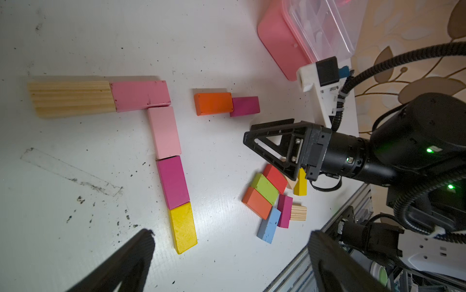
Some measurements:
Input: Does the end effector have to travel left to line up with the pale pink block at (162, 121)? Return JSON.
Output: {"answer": true}
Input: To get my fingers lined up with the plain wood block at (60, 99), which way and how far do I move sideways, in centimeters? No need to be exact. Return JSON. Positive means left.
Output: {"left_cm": 16}
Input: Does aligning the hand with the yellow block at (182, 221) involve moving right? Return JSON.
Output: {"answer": false}
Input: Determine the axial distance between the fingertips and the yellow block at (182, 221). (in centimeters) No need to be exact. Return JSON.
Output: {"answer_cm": 9}
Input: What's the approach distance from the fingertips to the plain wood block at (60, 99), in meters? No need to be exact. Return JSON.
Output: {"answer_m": 0.09}
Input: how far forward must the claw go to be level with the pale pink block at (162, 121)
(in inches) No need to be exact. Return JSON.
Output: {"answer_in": 5}
